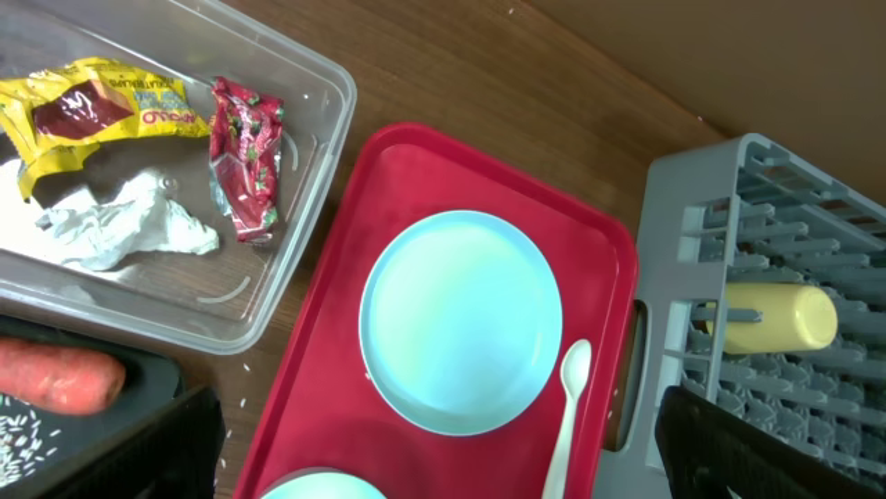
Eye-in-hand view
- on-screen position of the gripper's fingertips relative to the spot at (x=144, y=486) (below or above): above
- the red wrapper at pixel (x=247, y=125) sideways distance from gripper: 5.7 in to the left
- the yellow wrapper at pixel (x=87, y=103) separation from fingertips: 11.8 in
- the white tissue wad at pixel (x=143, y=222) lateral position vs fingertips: 7.9 in to the left
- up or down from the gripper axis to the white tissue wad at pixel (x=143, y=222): down
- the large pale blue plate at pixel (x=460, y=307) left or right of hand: right
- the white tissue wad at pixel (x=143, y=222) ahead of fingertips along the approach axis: 8.1 in
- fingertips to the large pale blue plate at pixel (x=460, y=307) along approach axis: 10.3 in
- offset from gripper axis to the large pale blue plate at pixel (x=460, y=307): 0.6 in to the right, 5.7 in down
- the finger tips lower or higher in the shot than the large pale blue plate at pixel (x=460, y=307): lower
